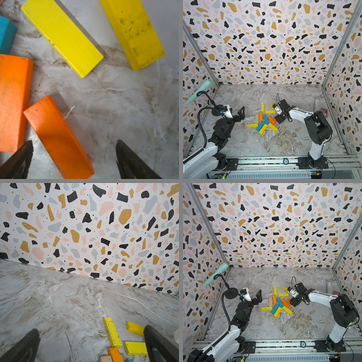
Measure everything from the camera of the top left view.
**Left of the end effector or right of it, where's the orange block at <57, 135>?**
Going by the photo, left.

